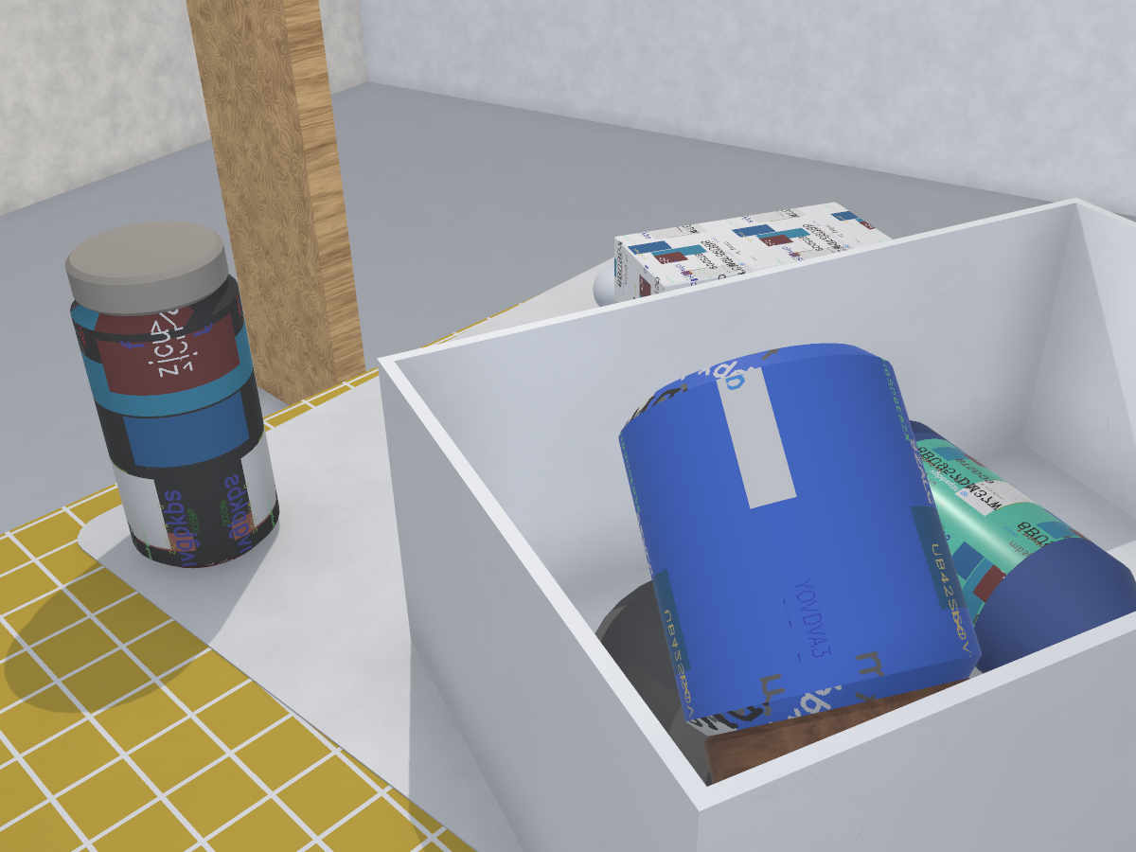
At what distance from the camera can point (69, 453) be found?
2.119 metres

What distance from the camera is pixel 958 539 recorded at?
39.4 centimetres

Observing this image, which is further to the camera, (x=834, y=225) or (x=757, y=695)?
(x=834, y=225)

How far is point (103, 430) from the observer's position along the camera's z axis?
0.447 metres

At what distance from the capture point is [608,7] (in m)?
3.528

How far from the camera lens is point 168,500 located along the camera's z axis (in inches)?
17.67

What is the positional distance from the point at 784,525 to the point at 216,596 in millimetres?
254

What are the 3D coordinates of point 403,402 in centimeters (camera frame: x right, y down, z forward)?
(-5.0, -0.7, 35.3)

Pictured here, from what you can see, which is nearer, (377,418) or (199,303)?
(199,303)

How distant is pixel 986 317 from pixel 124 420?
34.6cm

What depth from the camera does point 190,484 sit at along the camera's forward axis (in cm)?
44.6

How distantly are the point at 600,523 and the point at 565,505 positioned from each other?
2.0 centimetres

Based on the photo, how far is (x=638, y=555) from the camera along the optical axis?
461mm

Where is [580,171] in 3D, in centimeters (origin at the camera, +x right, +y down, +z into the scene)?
(3.7, -73.2, 334.3)

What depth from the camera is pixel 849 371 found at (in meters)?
0.317

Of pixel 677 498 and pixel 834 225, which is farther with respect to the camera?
pixel 834 225

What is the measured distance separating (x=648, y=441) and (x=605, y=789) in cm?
10.2
